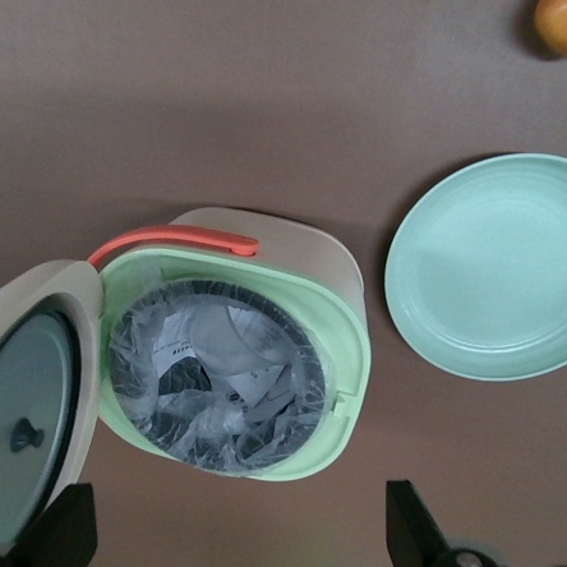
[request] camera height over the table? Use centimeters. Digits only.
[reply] 43.1
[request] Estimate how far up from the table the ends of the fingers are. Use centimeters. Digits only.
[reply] 31.5
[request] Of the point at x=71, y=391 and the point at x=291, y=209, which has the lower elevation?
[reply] point at x=291, y=209
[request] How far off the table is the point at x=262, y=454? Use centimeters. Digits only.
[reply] 18.2
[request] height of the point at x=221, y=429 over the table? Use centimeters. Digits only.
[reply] 17.9
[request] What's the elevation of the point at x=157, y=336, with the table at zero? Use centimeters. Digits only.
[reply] 17.9
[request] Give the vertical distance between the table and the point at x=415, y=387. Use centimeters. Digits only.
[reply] 0.0
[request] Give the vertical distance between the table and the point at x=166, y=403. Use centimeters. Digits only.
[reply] 18.0
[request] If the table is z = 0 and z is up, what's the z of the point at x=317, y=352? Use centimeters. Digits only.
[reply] 17.6
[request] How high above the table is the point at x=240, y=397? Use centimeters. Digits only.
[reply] 17.5
